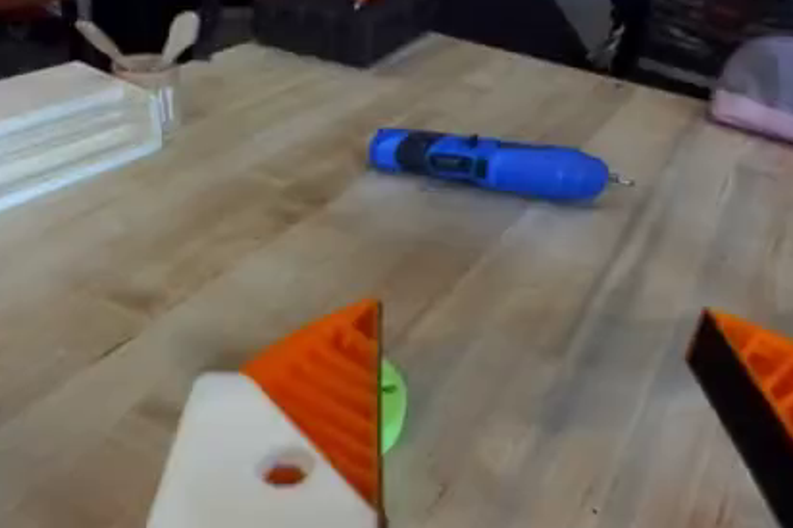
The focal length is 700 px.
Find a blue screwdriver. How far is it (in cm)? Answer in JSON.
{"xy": [541, 172], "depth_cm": 60.4}
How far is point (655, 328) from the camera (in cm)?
49.0
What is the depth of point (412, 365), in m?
0.44
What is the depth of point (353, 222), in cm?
57.4
